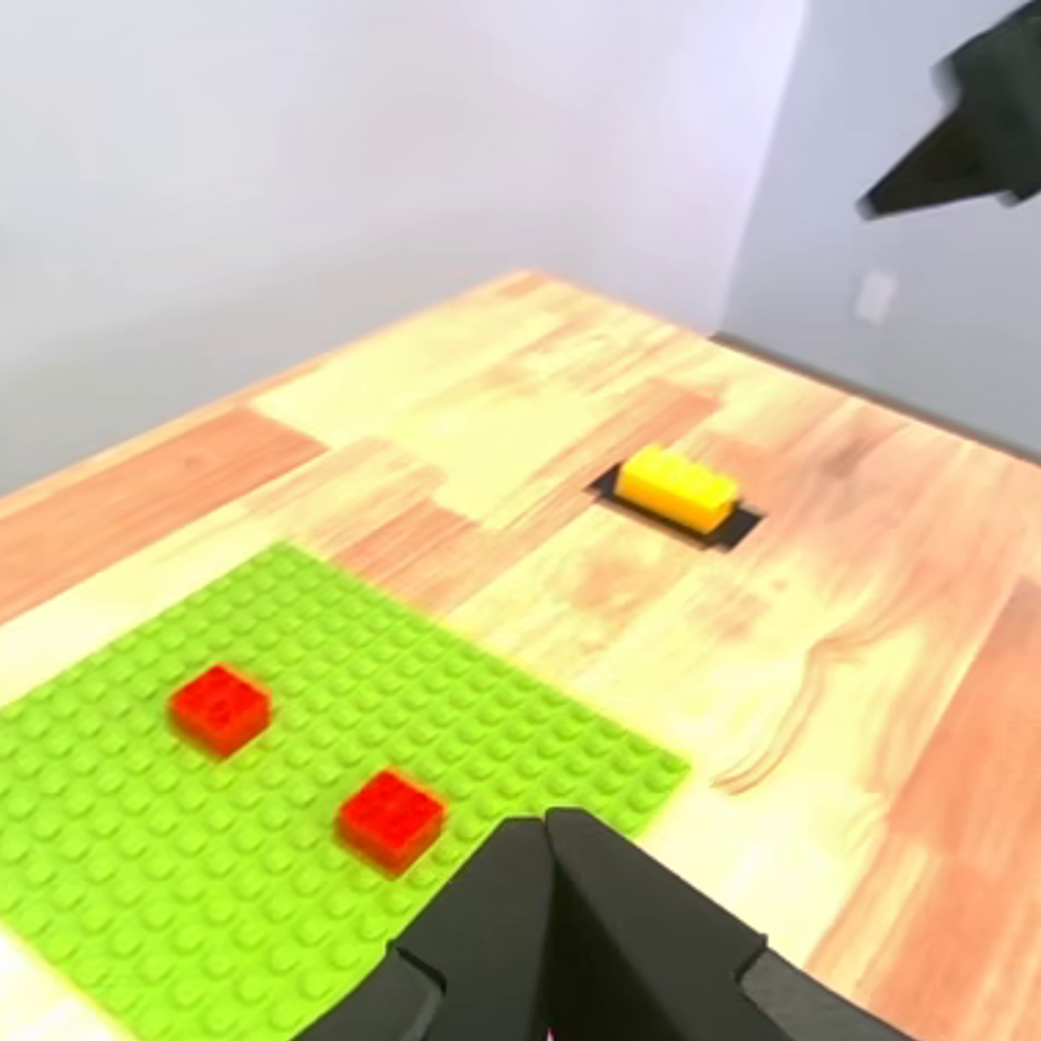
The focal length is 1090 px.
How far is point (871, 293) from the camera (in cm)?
256.2
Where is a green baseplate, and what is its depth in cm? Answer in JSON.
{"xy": [188, 882], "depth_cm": 41.6}
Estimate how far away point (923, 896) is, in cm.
45.3
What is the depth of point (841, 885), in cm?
45.3
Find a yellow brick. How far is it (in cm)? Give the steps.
Position in the image: (665, 483)
Endpoints: (626, 466), (729, 512)
Span in pixels = √((729 − 626)² + (512 − 466)²) = 113 px
Real span ≈ 6.8 cm
Distance from the camera = focal length × real span / span in pixels = 1090 × 6.8 / 113 = 65.6 cm
